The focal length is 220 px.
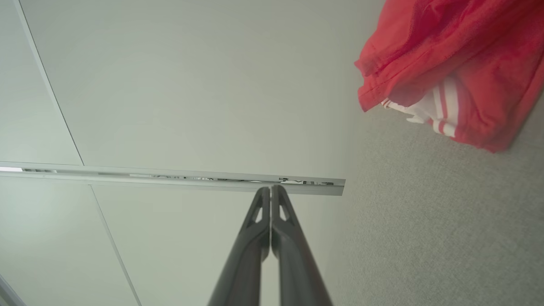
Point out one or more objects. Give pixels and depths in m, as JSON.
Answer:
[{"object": "metal rail", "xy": [160, 178], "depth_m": 0.817}]

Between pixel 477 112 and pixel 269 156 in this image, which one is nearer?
pixel 477 112

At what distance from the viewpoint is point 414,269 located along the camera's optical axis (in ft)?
0.75

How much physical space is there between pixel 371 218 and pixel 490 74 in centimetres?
24.8

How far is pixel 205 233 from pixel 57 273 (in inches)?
35.17

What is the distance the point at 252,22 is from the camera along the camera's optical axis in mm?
599

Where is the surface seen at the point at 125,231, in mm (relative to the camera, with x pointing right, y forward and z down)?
(-622, 928, 331)

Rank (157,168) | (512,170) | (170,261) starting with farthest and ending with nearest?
1. (170,261)
2. (157,168)
3. (512,170)

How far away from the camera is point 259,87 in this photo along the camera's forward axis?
26.58 inches

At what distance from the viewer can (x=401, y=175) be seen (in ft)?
0.87

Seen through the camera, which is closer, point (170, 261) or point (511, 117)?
point (511, 117)

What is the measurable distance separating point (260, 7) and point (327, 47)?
20.9cm

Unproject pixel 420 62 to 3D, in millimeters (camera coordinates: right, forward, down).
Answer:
(110, 165, -67)

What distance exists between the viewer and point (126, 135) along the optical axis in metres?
0.75

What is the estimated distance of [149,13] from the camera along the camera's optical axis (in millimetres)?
593

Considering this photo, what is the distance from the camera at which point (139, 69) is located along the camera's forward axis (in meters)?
0.66

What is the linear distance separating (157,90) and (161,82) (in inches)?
1.19

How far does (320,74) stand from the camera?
65.2 cm
